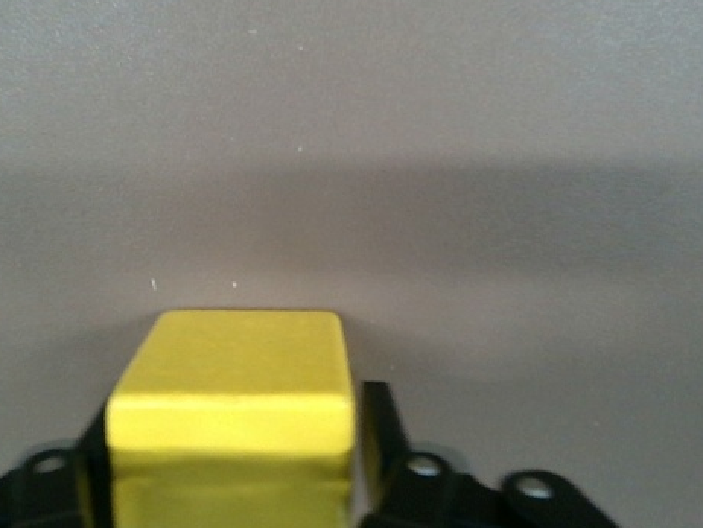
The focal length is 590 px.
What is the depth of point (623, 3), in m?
0.149
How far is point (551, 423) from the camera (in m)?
0.169
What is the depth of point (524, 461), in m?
0.171
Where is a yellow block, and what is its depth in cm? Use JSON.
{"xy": [230, 416], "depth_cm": 11.5}
